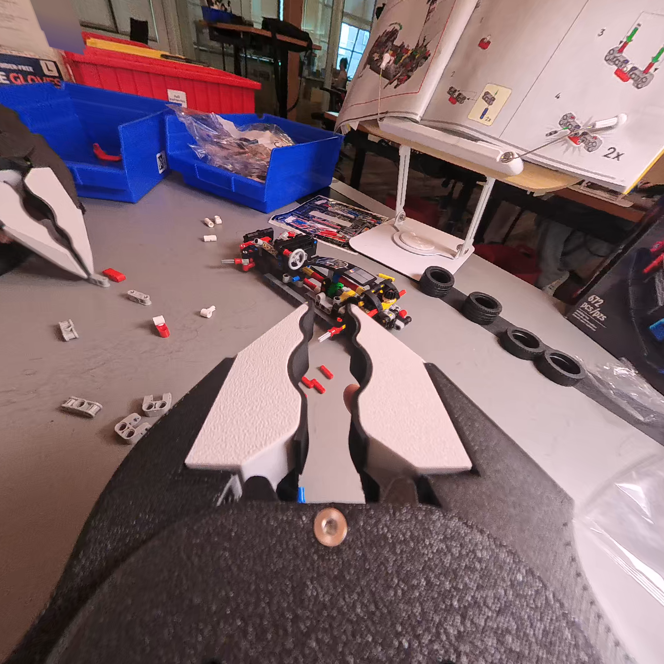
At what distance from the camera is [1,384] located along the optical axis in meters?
0.199

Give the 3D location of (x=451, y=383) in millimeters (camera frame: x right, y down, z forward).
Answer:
(37, 16, 86)

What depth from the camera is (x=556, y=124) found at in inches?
11.26

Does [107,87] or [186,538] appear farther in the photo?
[107,87]

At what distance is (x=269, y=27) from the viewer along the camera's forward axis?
2.432m

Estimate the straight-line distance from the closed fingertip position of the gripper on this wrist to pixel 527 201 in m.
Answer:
1.742

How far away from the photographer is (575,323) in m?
0.388

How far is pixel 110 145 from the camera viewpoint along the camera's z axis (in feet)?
1.922

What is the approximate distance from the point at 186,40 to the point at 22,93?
6.972 meters

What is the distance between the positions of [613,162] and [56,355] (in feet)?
1.720

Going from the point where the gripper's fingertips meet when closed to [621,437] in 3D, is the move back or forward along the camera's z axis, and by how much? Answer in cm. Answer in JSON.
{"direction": "forward", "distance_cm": 10.5}

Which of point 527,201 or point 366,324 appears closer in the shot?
point 366,324

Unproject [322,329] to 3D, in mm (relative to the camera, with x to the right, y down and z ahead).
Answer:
(-10, -2, 298)

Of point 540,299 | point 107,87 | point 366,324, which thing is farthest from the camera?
point 107,87

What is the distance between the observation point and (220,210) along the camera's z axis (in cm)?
47.0

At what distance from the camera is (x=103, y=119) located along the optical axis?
55.8 centimetres

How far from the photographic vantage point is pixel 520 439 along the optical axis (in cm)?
23.9

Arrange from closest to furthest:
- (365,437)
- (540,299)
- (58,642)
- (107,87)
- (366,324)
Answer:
1. (58,642)
2. (365,437)
3. (366,324)
4. (540,299)
5. (107,87)

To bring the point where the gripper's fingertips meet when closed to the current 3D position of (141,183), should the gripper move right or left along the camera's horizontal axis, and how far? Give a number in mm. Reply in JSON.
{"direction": "left", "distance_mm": 302}

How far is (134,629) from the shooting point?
0.127ft

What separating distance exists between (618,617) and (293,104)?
408.1 cm

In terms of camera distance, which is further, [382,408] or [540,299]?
[540,299]

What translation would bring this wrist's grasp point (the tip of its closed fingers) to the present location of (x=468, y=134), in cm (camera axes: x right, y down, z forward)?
(16.0, -21.7, 17.4)

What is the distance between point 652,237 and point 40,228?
0.628 m

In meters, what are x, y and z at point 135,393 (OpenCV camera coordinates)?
(-0.149, 0.047, 0.211)

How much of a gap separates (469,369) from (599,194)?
57.59 inches

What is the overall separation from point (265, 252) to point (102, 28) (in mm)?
7417
